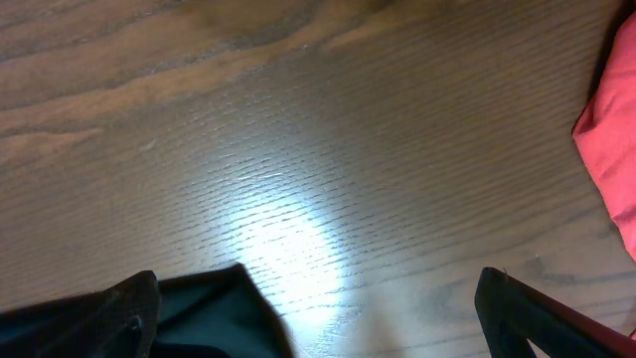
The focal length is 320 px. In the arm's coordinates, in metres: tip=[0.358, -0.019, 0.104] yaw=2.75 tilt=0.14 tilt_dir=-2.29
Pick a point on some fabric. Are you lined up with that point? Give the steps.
Fabric: at (603, 133)
Going straight down, the gripper lands at: (307, 178)
Gap right in the picture ~ 0.181 m
Gap up in the picture ~ 0.031 m
Picture right, in the arm's axes = (cos(yaw), sin(yaw)) = (cos(2.75), sin(2.75)) = (-0.924, 0.382)
Picture up, in the arm's axes = (-sin(yaw), cos(yaw)) = (-0.382, -0.924)
Move = gap right * picture right + gap up * picture up = 0.181 * (-0.924, 0.382) + 0.031 * (-0.382, -0.924) = (-0.179, 0.040) m
Target = tip + move = (0.358, -0.019) + (-0.179, 0.040) = (0.179, 0.021) m
Length of the move = sqrt((-0.179)**2 + 0.040**2) = 0.183 m
Lined up (within 0.02 m)? 0.183 >= 0.02, so no
